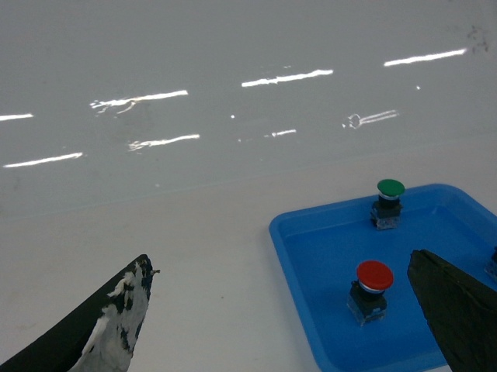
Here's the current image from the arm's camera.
Measured along the approach axis, the fingertips are short of the red button at pixel (372,283) by 159 mm.
The alignment correction needed for the red button at pixel (372,283) in the gripper's frame is 113 mm right and 176 mm down.
